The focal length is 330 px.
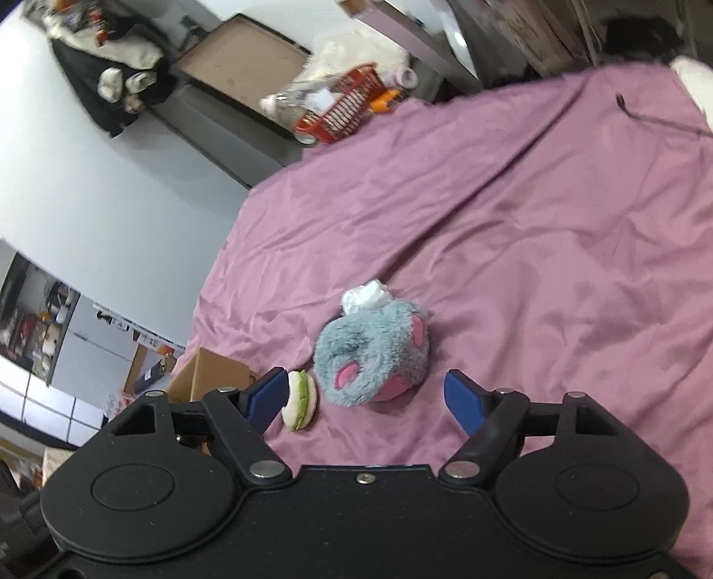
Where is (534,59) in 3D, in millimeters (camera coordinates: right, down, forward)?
(366, -510, 519)

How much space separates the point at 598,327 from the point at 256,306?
462 mm

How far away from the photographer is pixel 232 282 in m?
0.599

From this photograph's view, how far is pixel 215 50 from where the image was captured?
0.681 metres

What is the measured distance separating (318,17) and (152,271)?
49.83 inches

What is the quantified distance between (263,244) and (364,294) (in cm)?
33.9

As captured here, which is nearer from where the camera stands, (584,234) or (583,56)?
(584,234)

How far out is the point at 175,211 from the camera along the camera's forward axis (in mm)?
1398

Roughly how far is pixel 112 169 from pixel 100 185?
0.100 m

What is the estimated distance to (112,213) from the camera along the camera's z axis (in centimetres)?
115.3

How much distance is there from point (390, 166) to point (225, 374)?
1.126ft

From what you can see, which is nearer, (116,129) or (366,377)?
(366,377)

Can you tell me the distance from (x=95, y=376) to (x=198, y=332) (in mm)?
2226

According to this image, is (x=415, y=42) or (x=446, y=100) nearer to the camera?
(x=415, y=42)

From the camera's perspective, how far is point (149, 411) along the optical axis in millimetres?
75

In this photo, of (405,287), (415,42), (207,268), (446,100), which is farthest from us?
(207,268)

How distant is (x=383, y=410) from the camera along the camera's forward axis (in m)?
0.272

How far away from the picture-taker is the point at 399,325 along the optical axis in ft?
0.782

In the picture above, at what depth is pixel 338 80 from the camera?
0.627m

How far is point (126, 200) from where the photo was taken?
1.201 m

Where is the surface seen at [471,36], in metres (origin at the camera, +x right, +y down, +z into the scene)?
(0.274, -0.665, 0.635)

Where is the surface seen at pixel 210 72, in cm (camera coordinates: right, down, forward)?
(-41.0, -58.8, 66.7)

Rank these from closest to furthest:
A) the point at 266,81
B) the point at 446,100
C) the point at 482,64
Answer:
the point at 446,100 < the point at 482,64 < the point at 266,81
